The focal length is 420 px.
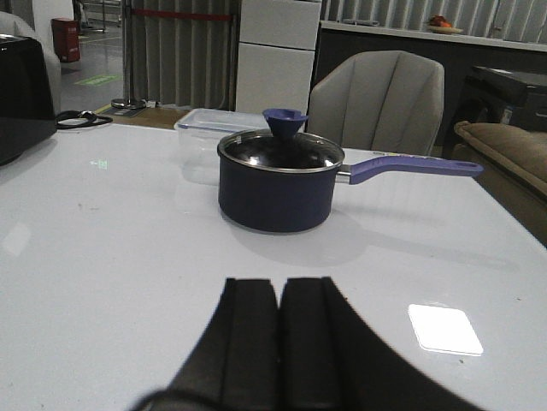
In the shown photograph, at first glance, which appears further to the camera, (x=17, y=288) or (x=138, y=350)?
(x=17, y=288)

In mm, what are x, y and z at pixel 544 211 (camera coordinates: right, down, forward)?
(754, 45, 1168)

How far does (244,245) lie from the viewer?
0.51 metres

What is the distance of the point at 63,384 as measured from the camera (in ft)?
1.02

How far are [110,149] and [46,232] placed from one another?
302mm

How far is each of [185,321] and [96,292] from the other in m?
0.10

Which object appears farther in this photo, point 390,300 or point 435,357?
point 390,300

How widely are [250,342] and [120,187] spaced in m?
0.58

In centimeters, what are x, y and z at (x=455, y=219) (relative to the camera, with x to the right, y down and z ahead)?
(28.0, 3.6, 64.2)

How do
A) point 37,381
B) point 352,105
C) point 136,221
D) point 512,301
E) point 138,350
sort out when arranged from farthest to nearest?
point 352,105 > point 136,221 > point 512,301 > point 138,350 > point 37,381

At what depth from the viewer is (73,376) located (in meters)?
0.32

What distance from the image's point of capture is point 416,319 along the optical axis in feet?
1.36

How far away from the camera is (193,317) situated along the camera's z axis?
38.7cm

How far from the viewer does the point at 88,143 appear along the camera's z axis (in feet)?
2.57

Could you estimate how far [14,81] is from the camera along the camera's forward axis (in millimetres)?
636

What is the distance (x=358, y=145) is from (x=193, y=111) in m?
1.00

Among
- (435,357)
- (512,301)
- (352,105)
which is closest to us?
(435,357)

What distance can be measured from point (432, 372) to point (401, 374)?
1.059 feet

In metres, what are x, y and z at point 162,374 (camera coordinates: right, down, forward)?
(-0.083, 0.137, 0.326)

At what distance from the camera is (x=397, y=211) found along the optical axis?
64.7 centimetres

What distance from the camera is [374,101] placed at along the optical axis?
1.59m

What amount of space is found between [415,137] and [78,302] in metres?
1.29

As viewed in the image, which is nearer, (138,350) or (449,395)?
(449,395)
